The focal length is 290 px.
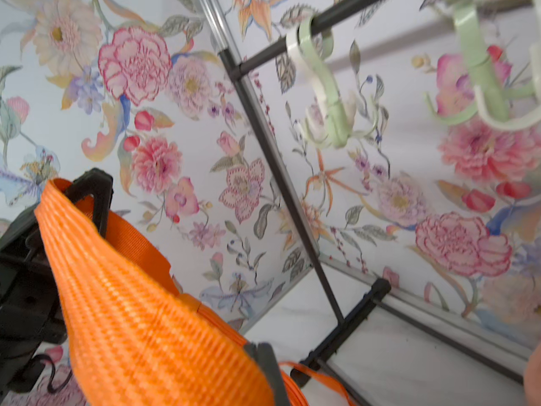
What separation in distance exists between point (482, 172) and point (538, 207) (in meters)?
0.076

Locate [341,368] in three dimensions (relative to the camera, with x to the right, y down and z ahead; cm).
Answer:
(14.2, 31.5, 59.3)

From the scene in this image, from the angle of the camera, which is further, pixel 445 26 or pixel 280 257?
pixel 280 257

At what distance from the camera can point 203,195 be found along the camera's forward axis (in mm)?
743

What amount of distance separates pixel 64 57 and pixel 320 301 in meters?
0.781

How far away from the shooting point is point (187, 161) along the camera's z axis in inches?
27.76

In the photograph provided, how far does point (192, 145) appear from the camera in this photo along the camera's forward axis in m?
0.706

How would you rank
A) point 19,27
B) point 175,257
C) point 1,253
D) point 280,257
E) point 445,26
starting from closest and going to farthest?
point 1,253 < point 445,26 < point 19,27 < point 175,257 < point 280,257

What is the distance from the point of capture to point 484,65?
0.666 ft

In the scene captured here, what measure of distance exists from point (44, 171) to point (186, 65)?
0.379 metres

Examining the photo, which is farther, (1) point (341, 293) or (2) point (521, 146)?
(1) point (341, 293)

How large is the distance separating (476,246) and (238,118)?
580 millimetres

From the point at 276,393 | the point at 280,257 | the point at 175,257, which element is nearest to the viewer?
the point at 276,393

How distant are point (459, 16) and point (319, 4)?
357mm

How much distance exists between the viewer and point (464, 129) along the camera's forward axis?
42.4cm

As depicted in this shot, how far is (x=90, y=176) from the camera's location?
0.626 feet

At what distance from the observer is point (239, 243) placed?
2.690ft

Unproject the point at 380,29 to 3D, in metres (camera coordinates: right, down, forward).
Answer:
(0.166, -0.248, 0.441)

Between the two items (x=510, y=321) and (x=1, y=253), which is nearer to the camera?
(x=1, y=253)

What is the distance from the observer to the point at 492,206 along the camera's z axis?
45.2cm

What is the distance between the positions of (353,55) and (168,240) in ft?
1.847

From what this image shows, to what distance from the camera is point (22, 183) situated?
1.783 feet

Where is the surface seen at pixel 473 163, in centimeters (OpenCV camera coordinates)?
(30.0, -5.5, 43.8)
